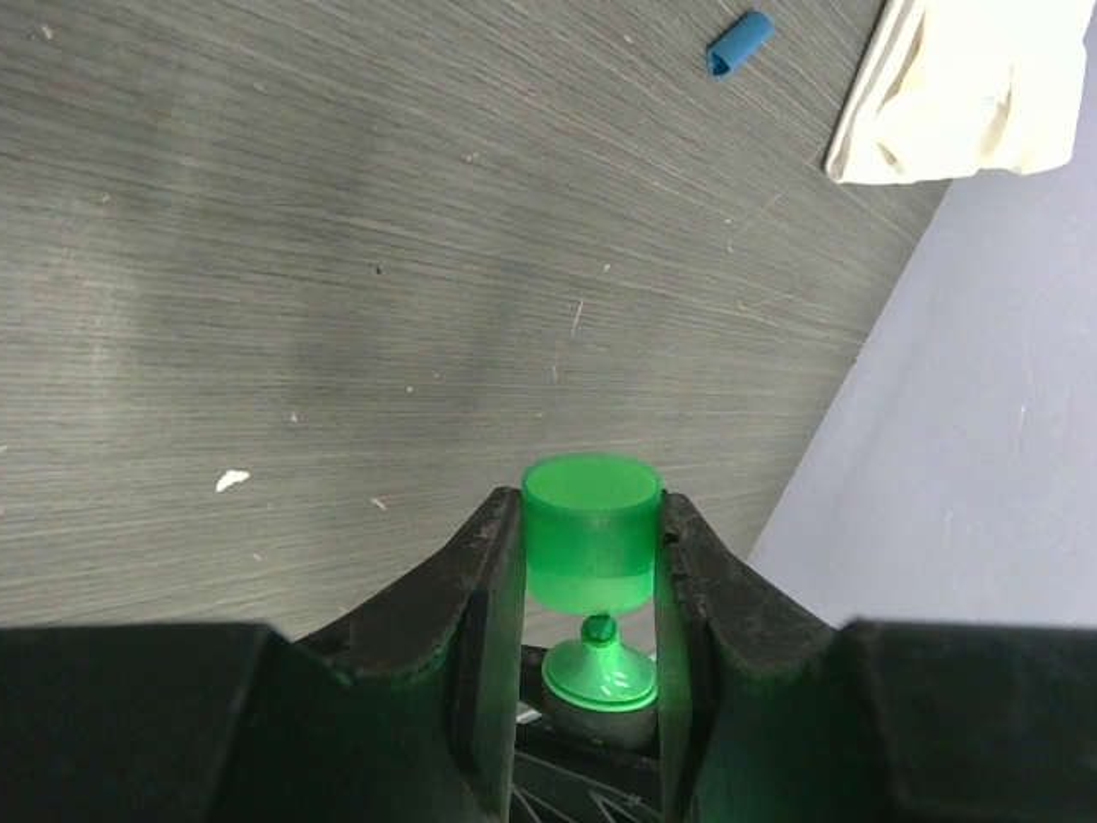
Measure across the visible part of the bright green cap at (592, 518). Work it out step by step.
Real span ~ 2.9 cm
Edge pixels: (592, 455), (592, 612)
Span in pixels = 612 - 455 = 157 px
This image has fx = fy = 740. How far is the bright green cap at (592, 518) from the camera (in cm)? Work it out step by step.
Distance from the camera = focal length * real span / span in pixels = 740 * 2.9 / 157 = 13.7 cm
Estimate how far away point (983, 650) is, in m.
0.033
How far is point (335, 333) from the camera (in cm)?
23.9
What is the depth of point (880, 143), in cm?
42.6
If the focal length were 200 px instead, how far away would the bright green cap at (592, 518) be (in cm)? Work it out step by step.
Distance from the camera = focal length * real span / span in pixels = 200 * 2.9 / 157 = 3.7 cm
